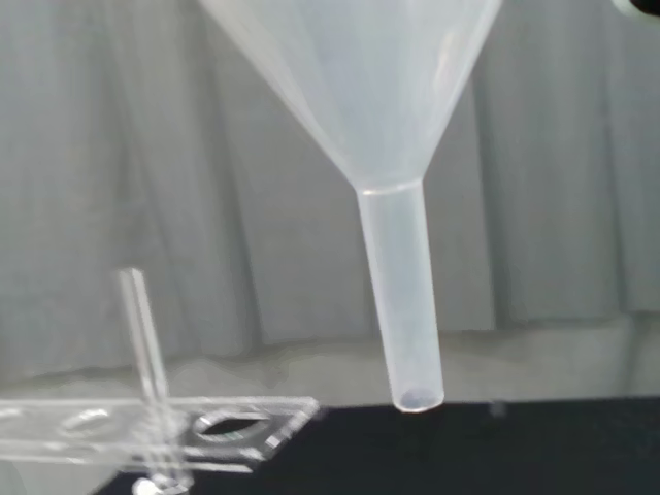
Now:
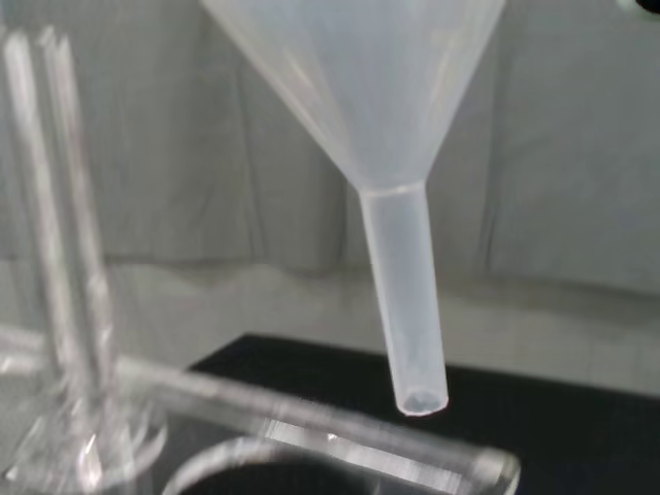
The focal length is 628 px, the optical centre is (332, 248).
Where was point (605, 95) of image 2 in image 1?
[428, 195]
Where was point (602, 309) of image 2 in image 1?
[464, 348]
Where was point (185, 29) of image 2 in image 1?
[105, 177]
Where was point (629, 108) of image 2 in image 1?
[445, 203]
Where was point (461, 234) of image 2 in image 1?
[349, 307]
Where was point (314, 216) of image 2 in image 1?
[231, 310]
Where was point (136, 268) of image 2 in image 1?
[77, 382]
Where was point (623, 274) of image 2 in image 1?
[467, 319]
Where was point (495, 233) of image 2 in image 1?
[373, 303]
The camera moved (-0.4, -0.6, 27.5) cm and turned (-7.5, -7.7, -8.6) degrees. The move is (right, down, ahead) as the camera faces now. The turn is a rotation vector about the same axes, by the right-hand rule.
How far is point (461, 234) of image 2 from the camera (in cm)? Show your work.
In image 1: (349, 307)
Lens distortion: small
With the camera's turn undone = (349, 307) rotated by (7.5, 7.7, 8.6) degrees = (431, 233)
Parallax in x = 431 - 461 = -30 px
Pixels from centre = 431 - 332 = 99 px
Depth = (focal length * move right - pixels from centre * move ahead) / parallax = (628 * (-0.4) - 99 * 27.5) / (-30) = (-251.2 - 2722.5) / (-30) = -2973.7 / (-30) = 99.1 cm
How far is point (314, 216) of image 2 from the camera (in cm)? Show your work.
In image 1: (231, 310)
Lens distortion: small
With the camera's turn undone = (231, 310) rotated by (7.5, 7.7, 8.6) degrees = (314, 218)
Parallax in y = 218 - 216 = 2 px, too small to triangulate
Depth by eye ~ 116.1 cm
